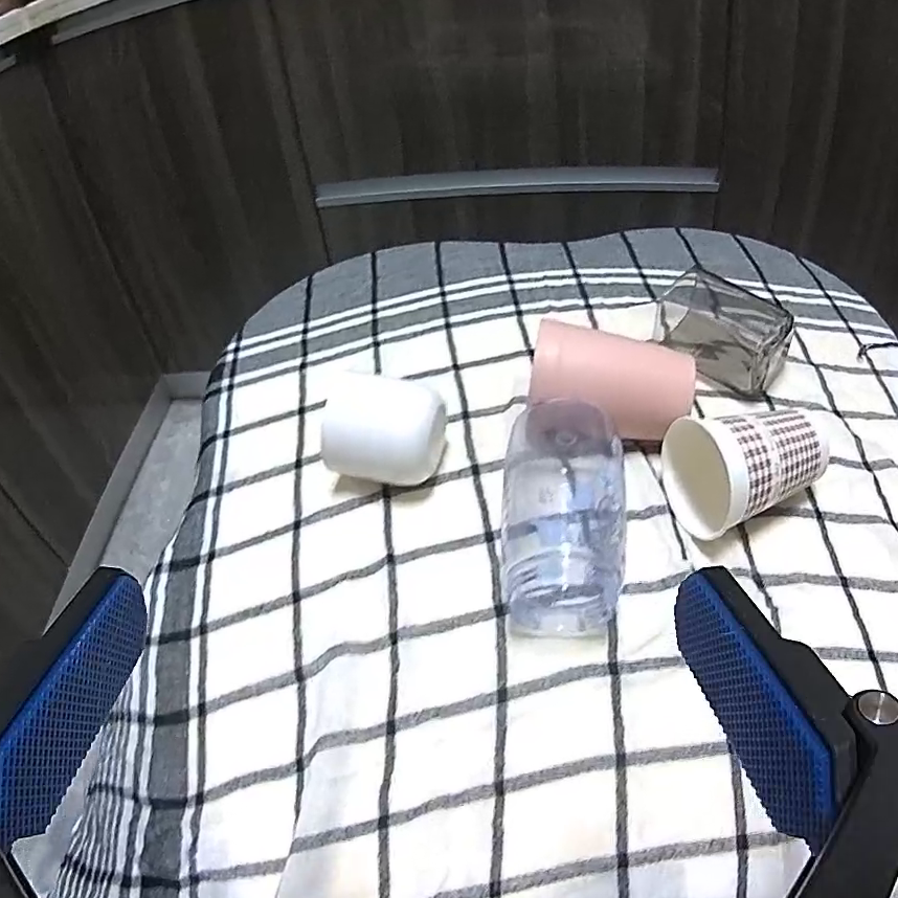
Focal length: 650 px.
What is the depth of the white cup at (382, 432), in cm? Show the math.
Actual span: about 6.6 cm
Edges: (375, 482), (392, 377)
Span in the image = sqrt((392 - 375)^2 + (482 - 377)^2) = 106 px
Distance from the camera = focal length * actual span / span in the image = 650 * 6.6 / 106 = 40.5 cm
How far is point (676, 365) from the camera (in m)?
0.384
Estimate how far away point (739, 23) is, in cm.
65.7
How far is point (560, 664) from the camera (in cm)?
31.3
